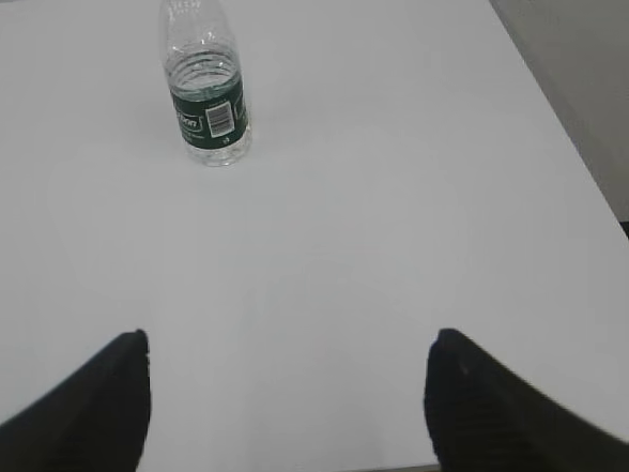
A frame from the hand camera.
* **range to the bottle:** 0.401 m
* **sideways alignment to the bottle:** Left by 0.054 m
